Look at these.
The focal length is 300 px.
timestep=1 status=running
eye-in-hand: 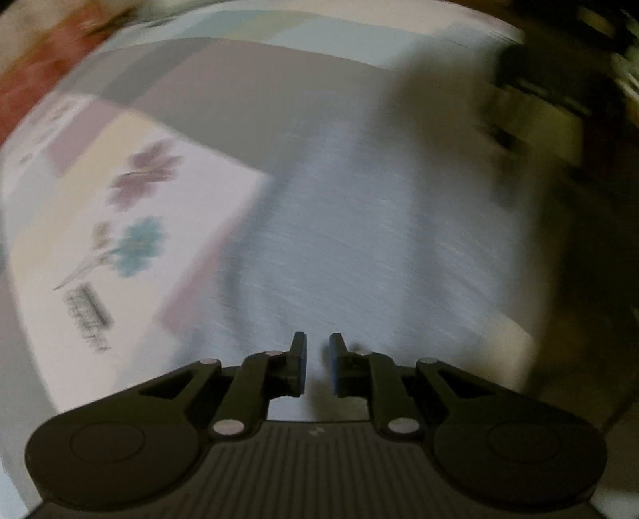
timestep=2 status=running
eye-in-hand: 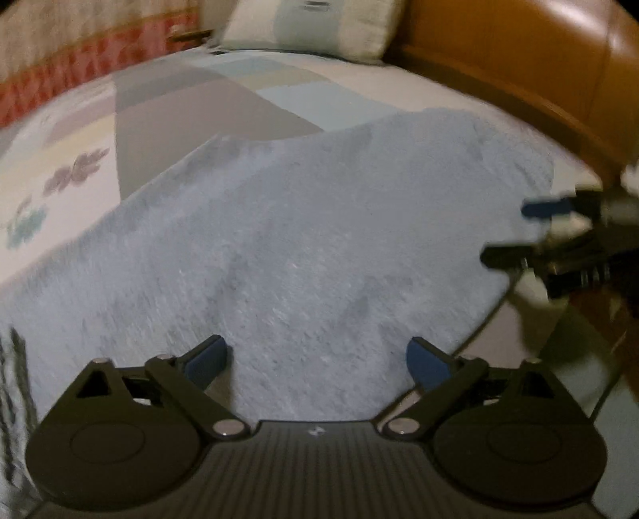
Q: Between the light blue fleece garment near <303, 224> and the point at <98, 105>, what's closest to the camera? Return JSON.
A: {"value": "light blue fleece garment near <303, 224>"}
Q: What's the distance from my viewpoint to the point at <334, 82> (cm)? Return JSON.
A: {"value_cm": 49.4}
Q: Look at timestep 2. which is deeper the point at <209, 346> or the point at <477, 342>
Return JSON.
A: {"value": "point at <477, 342>"}
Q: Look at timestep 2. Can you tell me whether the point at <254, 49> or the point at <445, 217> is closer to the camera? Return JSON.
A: {"value": "point at <445, 217>"}
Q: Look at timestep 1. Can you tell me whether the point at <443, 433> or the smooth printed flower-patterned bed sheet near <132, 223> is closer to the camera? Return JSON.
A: {"value": "point at <443, 433>"}
